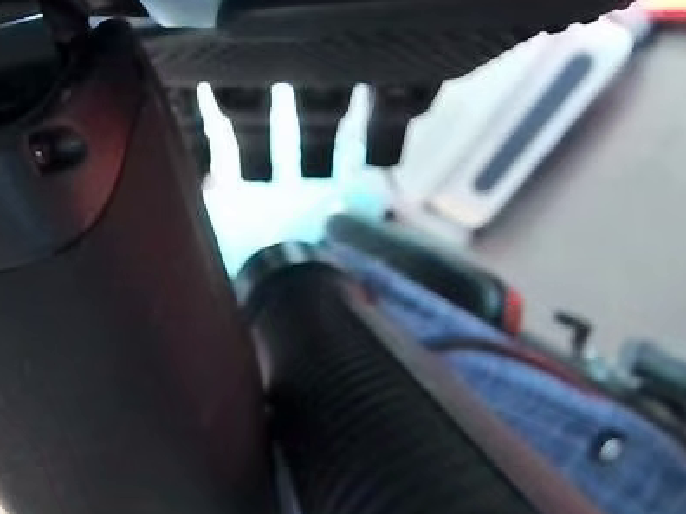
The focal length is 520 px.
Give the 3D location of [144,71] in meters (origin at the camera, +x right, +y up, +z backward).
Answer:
(-0.024, 0.023, -0.060)

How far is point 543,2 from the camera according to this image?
0.065m

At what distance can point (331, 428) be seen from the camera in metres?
0.076

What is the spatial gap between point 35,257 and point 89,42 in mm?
26

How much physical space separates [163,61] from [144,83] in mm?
21

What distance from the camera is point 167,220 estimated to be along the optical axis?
0.062 m

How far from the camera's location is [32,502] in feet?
0.220

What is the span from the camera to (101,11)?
0.058 meters

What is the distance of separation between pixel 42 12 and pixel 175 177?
0.076 ft

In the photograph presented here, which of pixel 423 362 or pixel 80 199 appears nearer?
pixel 80 199

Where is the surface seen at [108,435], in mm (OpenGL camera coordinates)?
(-31, -23, -65)

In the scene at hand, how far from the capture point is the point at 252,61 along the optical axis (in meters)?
0.079

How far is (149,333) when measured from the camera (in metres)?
0.063

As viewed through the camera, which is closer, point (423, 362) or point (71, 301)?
point (71, 301)

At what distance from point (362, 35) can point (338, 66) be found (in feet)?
0.041

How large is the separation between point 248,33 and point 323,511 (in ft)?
0.209

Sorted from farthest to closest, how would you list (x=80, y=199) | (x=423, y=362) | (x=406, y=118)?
(x=406, y=118) > (x=423, y=362) > (x=80, y=199)

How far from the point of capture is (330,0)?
0.061 m

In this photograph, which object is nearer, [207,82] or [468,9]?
[468,9]

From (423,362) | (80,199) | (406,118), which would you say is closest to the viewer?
(80,199)

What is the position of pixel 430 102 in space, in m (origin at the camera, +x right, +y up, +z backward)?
(0.020, 0.036, -0.122)

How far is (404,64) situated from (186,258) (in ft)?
0.148

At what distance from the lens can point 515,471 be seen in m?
0.067
